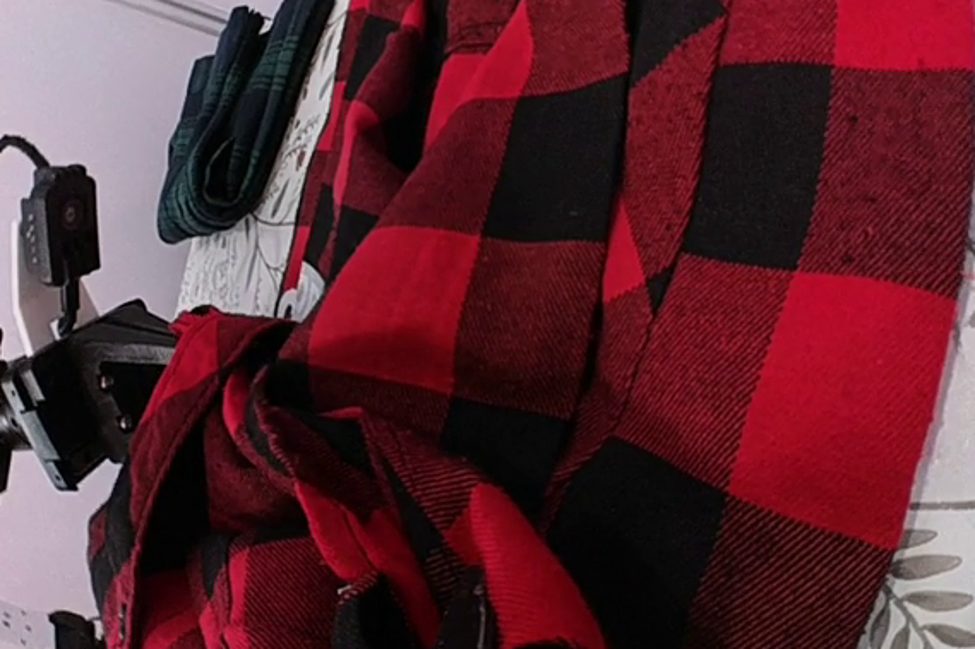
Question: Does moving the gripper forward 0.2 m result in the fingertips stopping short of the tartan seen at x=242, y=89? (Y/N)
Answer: Y

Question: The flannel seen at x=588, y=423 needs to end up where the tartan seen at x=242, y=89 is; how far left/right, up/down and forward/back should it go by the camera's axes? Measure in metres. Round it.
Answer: Left 0.22 m, up 0.18 m and forward 0.31 m

